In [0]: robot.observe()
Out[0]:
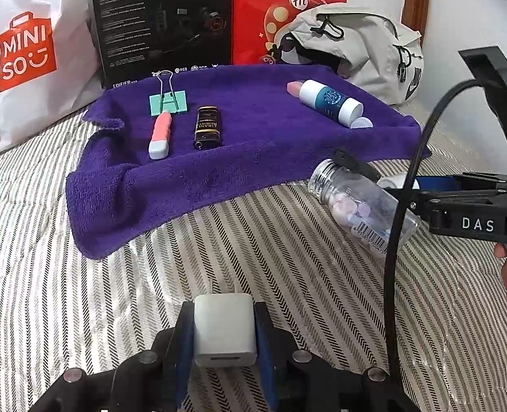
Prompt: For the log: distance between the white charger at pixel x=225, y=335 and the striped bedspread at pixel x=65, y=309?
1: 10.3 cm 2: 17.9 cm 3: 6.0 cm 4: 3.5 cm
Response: 1

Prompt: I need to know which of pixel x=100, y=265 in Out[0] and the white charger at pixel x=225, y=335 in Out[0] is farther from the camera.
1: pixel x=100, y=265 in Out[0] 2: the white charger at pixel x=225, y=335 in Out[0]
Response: 1

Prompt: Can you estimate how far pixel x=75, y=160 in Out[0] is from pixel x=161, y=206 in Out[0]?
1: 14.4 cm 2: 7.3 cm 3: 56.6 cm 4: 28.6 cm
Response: 1

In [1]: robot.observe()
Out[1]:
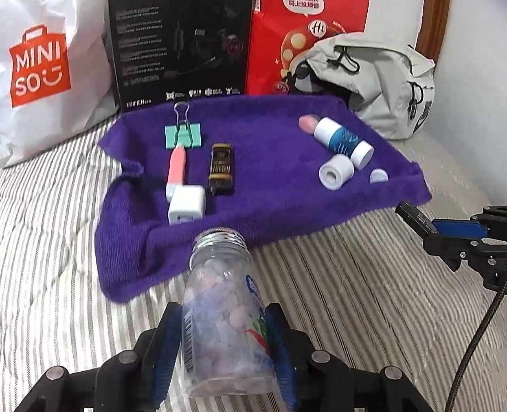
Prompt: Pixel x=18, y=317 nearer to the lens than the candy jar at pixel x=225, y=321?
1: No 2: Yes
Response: 1

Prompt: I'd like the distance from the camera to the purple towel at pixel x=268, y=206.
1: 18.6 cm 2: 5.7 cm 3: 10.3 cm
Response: 1

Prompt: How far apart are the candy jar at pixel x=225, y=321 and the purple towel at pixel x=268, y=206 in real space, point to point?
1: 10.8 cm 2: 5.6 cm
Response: 1

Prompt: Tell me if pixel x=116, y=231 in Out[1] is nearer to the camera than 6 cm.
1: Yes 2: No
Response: 2

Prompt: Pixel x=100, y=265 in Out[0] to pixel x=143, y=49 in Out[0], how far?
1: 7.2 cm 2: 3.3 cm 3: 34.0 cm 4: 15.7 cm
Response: 3

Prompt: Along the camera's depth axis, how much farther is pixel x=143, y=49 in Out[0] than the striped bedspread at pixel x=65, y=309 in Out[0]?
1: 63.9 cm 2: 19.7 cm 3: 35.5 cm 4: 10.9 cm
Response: 2

